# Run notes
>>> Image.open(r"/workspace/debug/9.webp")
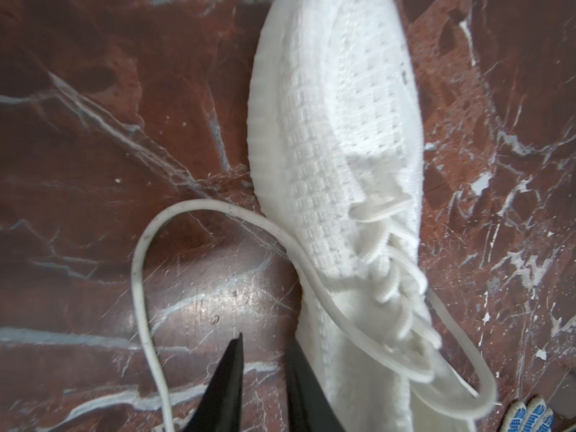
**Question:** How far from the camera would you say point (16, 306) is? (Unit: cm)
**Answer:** Roughly 9.4 cm from the viewpoint.

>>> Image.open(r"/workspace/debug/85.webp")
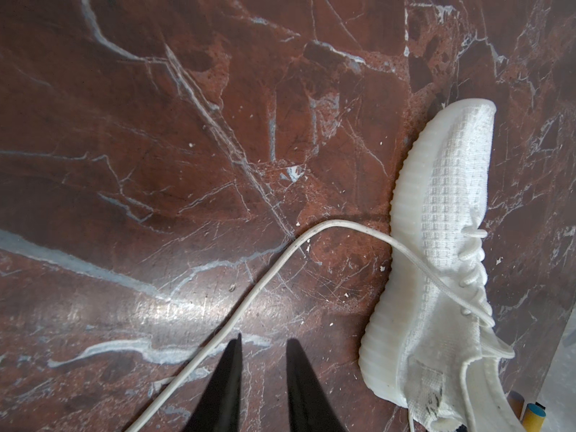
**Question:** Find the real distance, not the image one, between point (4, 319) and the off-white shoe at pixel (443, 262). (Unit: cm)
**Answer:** Best guess: 25.8 cm.

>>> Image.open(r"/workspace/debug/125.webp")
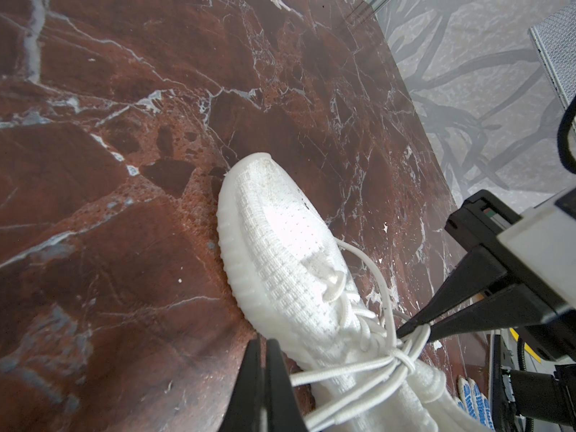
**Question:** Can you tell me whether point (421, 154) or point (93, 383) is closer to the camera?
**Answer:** Point (93, 383) is in front.

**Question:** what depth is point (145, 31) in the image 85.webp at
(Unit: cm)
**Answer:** The camera is 10.3 cm from point (145, 31) in the image 85.webp.

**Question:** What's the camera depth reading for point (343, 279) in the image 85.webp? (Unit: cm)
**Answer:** It's 20.3 cm away.

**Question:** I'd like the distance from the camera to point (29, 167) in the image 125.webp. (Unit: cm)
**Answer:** 9.5 cm, roughly.

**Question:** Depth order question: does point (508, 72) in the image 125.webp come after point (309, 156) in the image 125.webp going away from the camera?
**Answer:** Yep.

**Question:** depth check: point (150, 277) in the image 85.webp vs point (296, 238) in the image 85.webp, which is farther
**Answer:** It would be point (296, 238) in the image 85.webp.

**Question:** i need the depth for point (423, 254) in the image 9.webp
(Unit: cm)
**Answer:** I'd say 18.9 cm.

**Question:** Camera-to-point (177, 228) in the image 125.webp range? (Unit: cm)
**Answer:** 13.4 cm.

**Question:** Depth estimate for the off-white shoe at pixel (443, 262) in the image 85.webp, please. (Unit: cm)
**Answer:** Around 19.0 cm.

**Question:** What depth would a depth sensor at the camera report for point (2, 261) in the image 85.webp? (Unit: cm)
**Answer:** Maybe 9.3 cm.

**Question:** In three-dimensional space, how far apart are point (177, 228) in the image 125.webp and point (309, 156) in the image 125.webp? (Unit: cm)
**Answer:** My estimate is 15.4 cm.

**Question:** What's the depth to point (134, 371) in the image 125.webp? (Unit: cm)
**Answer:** The depth is 10.4 cm.

